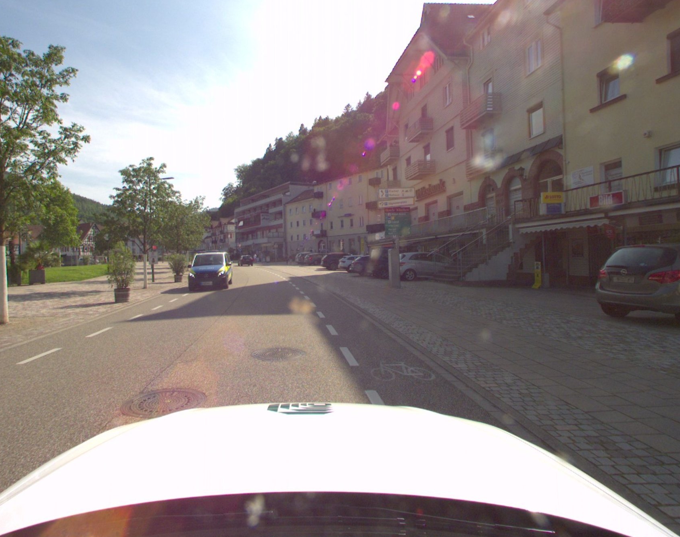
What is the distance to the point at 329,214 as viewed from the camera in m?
73.6

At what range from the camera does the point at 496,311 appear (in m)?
10.4

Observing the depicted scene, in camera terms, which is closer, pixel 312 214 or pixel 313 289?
pixel 313 289

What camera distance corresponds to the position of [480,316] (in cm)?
966

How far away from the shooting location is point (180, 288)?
21370mm

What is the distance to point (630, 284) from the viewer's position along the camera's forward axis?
843 centimetres

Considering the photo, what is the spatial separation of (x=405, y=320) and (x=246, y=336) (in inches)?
153

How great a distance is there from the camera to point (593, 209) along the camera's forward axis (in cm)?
1445

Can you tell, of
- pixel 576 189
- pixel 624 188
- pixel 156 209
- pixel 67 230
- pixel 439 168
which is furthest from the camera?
pixel 67 230

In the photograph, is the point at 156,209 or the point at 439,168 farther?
the point at 439,168

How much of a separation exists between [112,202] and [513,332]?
19456mm

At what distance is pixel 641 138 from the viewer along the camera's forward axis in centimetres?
1548

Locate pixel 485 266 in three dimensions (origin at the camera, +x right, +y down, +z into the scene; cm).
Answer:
(633, -11, 1835)

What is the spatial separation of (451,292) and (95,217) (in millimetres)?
18226

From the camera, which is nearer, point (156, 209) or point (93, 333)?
point (93, 333)

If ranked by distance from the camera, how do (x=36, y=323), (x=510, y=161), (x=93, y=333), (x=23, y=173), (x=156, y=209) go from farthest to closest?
(x=510, y=161)
(x=156, y=209)
(x=23, y=173)
(x=36, y=323)
(x=93, y=333)

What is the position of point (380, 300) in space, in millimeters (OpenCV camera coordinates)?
(1279, 1034, 13380)

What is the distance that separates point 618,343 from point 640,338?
1.94 ft

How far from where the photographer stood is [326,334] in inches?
301

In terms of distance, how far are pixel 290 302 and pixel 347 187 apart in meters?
58.9

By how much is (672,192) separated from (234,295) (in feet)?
51.8

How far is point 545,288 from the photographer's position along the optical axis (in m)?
17.6

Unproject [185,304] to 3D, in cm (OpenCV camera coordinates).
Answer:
(-536, 122, 1295)
